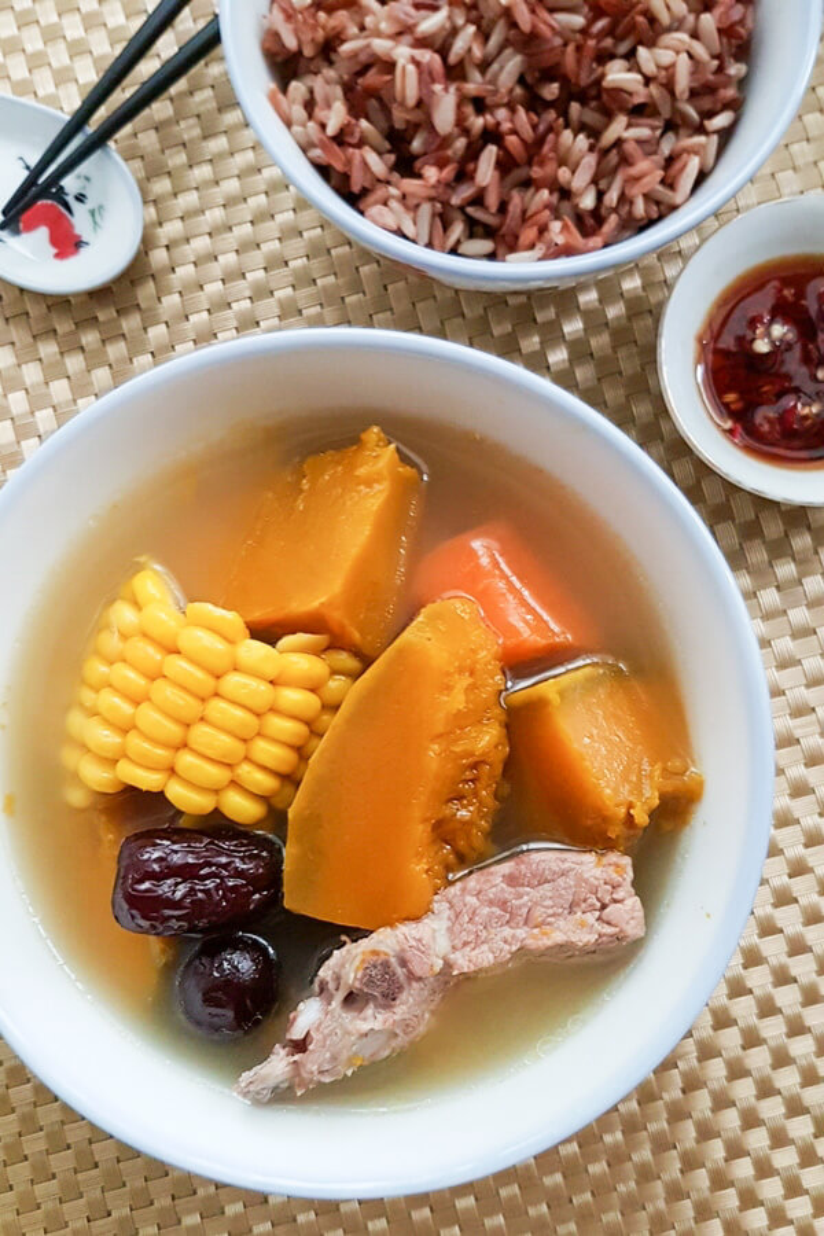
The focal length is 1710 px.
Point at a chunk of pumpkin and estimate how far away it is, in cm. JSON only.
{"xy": [403, 775], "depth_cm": 34.3}
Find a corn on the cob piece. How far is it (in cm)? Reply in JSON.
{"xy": [199, 706], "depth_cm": 35.6}
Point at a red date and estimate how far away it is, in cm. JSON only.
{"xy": [195, 879], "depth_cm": 35.1}
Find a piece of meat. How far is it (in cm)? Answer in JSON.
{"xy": [444, 952], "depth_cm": 34.9}
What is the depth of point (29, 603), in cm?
36.4
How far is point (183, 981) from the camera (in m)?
0.365
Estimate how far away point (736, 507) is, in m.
0.387
